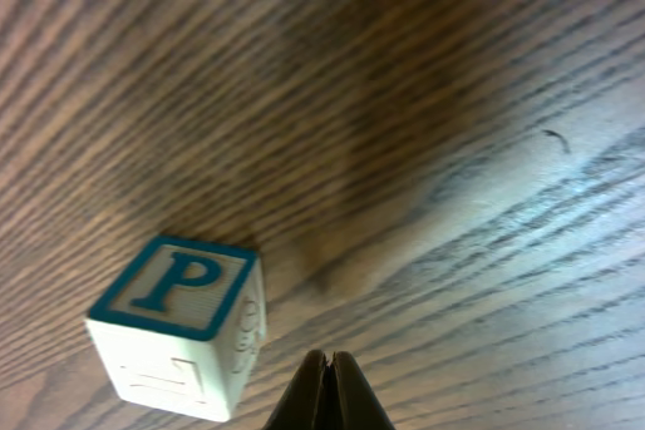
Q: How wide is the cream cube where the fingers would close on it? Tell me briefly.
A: Side to side, the width of the cream cube is about 42 mm.
